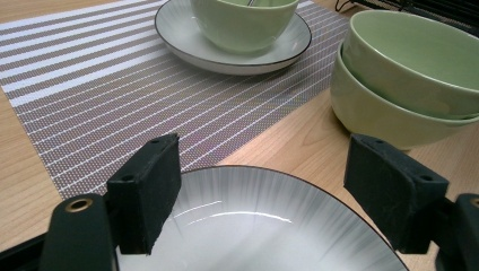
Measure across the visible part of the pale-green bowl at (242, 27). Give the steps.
Actual size ≈ 10.3 cm
Edges: (199, 26), (286, 26)
Size in the image = 286 - 199 = 87 px
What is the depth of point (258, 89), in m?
0.286
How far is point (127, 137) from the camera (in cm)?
21.0
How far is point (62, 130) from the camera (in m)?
0.190
